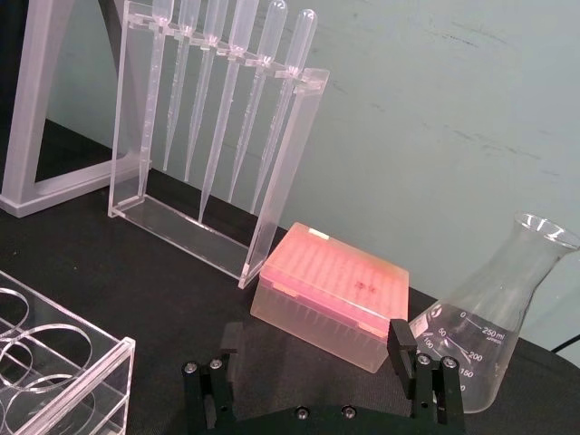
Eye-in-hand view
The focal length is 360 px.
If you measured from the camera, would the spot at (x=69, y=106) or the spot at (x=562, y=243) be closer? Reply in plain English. Measured from the camera, the closer of the spot at (x=69, y=106) and the spot at (x=562, y=243) is the spot at (x=562, y=243).
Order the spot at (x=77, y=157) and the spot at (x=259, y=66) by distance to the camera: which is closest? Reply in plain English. Of the spot at (x=77, y=157) and the spot at (x=259, y=66), nearest the camera position is the spot at (x=259, y=66).
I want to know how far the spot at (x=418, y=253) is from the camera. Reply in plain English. The distance between the camera and the spot at (x=418, y=253) comes out to 684mm.
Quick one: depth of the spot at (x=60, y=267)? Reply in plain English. The depth of the spot at (x=60, y=267) is 280mm.
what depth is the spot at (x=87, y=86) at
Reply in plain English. The distance from the camera to the spot at (x=87, y=86) is 806mm.
